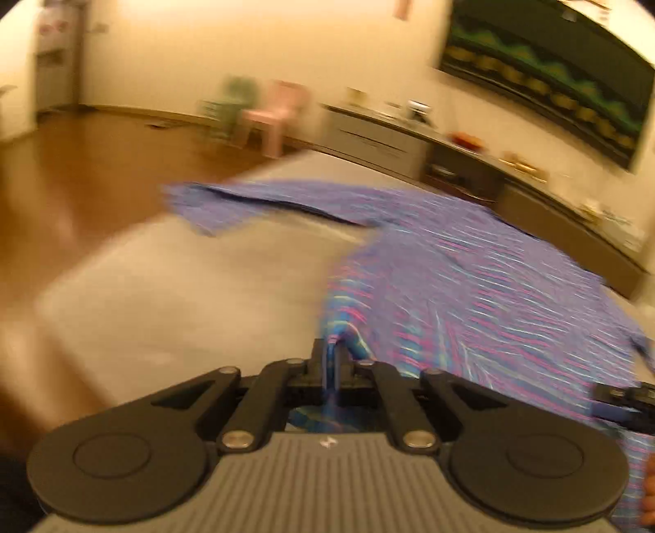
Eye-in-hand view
Which is farther from the spot the photo was taken from, the point at (206, 229) or the pale bed near (176, 287)?

the point at (206, 229)

Which is farther from the spot the photo was taken from, the point at (399, 154) or the point at (235, 167)?

the point at (235, 167)

Which is farther from the spot the photo was taken from, the point at (222, 65) or the point at (72, 166)?

the point at (222, 65)

If you stretched a string from the pale bed near (176, 287) straight to the point at (399, 154), how long would it be?

1.55 metres

What's the range from the camera to the point at (229, 56)?

1.98 metres

For this image, is the point at (237, 37) less than 0.86 metres away from the camera? Return a boolean.

false

